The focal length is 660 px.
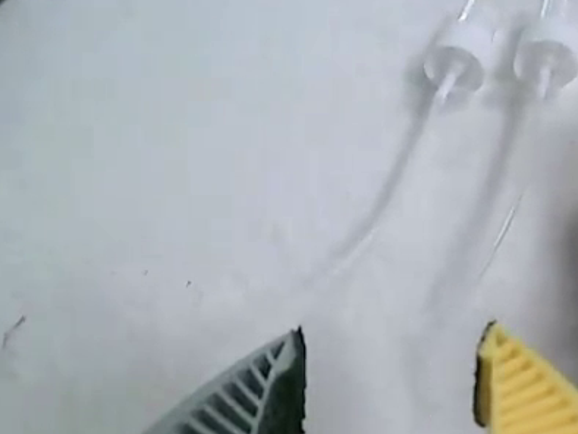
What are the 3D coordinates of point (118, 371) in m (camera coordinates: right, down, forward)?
(-0.056, 0.051, 0.226)

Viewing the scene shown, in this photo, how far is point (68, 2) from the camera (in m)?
0.36

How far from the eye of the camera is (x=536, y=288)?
0.21 metres

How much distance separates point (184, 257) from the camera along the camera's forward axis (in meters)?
0.25

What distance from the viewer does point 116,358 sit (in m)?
0.23

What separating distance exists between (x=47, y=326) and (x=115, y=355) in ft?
0.10

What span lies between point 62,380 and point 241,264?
0.07m

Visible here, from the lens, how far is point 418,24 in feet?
0.96

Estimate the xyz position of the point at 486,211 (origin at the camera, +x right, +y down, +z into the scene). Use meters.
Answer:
(0.070, -0.002, 0.229)

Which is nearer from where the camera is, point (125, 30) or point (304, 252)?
point (304, 252)

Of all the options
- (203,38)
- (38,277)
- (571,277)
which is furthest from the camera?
(203,38)

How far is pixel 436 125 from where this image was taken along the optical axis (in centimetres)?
25.7

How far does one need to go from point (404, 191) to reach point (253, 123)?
74 millimetres

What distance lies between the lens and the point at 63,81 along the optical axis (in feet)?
1.05

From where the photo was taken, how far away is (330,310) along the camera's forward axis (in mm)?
221

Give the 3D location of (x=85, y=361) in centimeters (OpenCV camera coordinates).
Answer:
(-6.8, 4.9, 23.1)

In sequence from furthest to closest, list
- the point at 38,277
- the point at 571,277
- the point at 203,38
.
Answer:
the point at 203,38 → the point at 38,277 → the point at 571,277

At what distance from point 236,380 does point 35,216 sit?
0.625ft

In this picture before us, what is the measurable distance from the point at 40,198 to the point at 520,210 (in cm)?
18.9

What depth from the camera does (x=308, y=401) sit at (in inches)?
8.07

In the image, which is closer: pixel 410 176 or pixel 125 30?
pixel 410 176

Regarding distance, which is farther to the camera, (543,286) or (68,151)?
(68,151)

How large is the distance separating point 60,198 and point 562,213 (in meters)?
0.19
